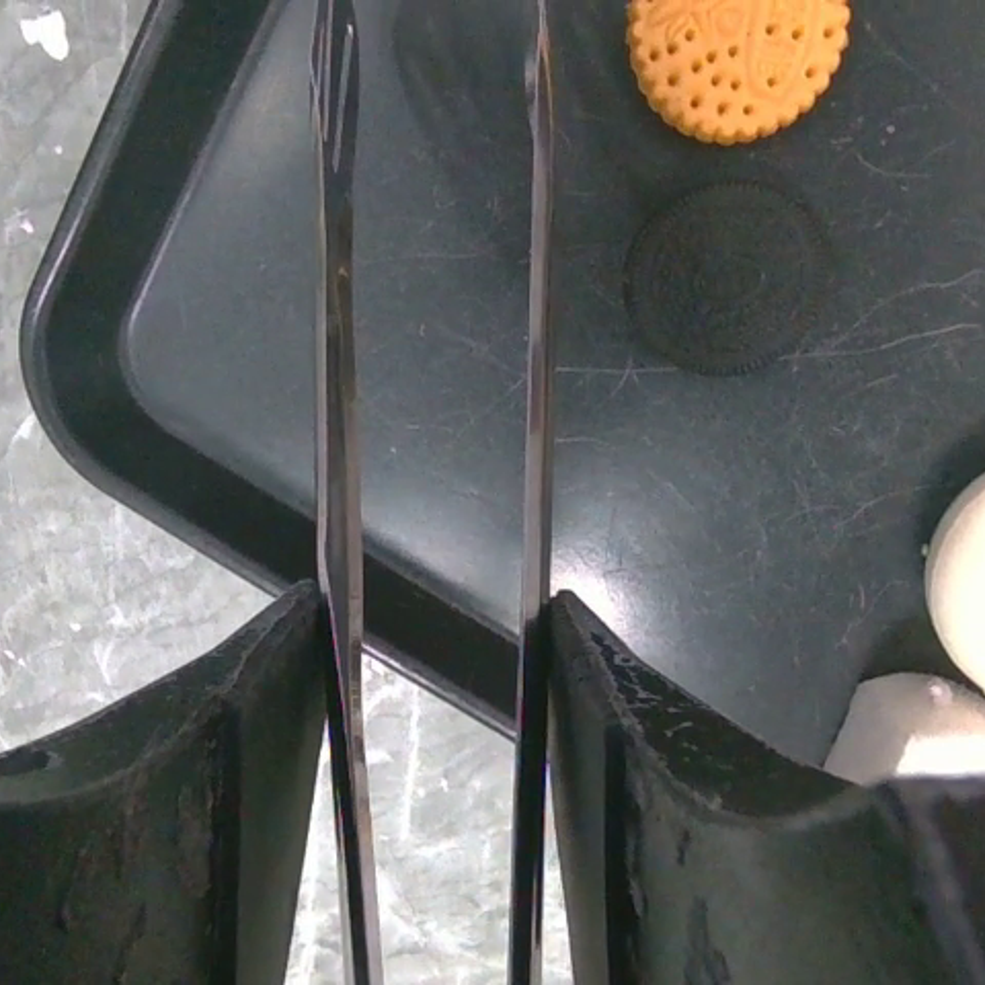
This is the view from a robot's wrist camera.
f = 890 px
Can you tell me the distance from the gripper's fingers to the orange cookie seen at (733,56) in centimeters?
14.0cm
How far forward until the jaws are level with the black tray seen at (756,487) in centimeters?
7.1cm
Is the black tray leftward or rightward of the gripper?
right
